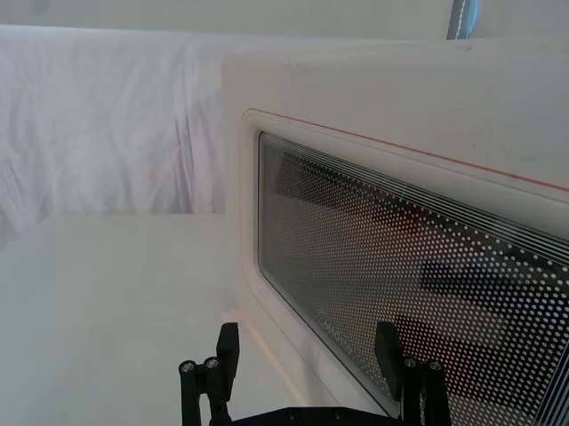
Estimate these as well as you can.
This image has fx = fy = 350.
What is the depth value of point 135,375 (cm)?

~29.8 centimetres

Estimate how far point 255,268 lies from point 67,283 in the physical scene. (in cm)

~25.7 centimetres

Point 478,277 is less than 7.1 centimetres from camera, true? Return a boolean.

False

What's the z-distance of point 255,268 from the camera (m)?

~0.317 metres

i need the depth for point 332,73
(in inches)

~7.1 inches

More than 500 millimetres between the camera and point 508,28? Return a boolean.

True

